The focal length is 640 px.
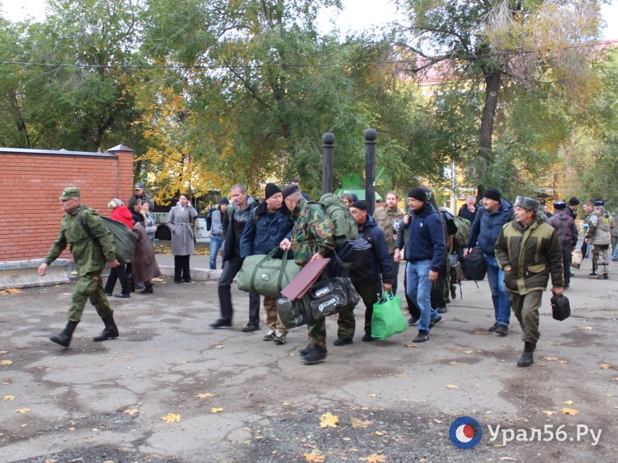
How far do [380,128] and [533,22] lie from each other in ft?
19.8

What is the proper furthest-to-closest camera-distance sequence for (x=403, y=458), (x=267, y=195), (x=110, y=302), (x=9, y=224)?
(x=9, y=224) > (x=110, y=302) > (x=267, y=195) > (x=403, y=458)

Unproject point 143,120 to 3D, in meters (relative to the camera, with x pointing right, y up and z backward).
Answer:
(-6.48, 4.37, -25.00)

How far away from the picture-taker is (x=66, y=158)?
12.9 metres

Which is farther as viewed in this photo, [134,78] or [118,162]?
[134,78]

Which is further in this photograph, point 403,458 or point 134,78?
point 134,78

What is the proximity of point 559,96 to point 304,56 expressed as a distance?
8.05m

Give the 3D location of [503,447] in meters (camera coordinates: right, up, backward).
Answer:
(1.30, -1.45, -4.27)

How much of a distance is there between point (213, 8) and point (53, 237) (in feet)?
27.7

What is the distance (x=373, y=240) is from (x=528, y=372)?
2.18m

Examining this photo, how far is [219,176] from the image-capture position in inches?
769

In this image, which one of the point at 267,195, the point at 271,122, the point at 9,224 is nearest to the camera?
the point at 267,195

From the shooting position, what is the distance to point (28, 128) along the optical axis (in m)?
26.6

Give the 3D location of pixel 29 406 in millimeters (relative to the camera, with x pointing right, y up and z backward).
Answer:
(-2229, -1397, -5074)

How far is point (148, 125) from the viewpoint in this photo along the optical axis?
24.7m

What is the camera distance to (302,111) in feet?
59.0

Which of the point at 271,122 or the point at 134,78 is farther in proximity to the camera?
the point at 134,78

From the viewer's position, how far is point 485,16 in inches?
718

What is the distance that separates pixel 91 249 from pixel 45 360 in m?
1.29

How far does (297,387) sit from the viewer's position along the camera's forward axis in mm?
5539

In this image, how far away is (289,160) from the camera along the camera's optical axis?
18562mm

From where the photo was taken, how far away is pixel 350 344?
714cm

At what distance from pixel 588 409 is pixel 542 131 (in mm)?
17067
